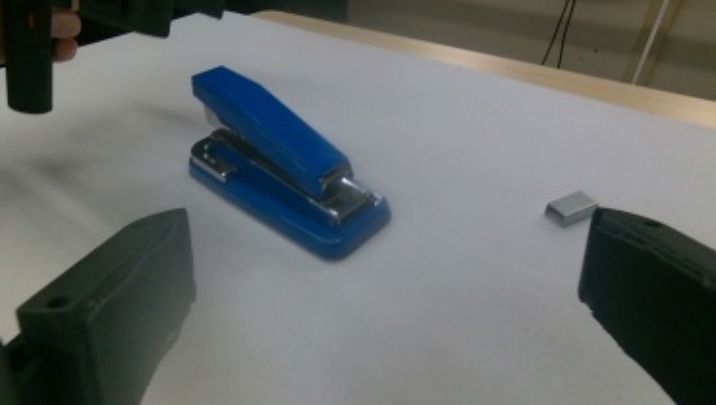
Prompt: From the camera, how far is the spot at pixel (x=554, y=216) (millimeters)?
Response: 224 mm

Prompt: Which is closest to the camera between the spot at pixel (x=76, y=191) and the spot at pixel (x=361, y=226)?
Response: The spot at pixel (x=361, y=226)

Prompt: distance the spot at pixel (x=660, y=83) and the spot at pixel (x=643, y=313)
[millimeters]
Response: 1463 mm

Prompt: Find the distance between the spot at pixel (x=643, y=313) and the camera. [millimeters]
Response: 78 mm

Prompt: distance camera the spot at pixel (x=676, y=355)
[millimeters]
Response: 73 mm

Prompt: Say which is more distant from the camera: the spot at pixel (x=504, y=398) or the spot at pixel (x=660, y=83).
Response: The spot at pixel (x=660, y=83)

